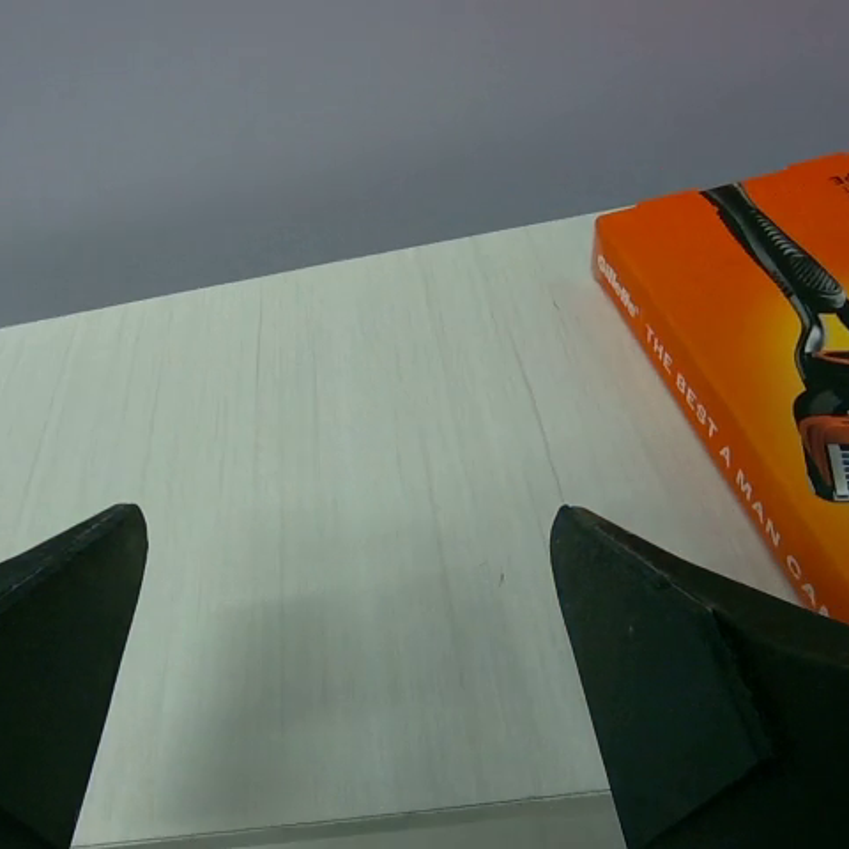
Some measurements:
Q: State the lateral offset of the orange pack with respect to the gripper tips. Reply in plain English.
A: That's 12 cm right.
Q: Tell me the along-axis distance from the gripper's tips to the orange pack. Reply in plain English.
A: Roughly 7 cm.
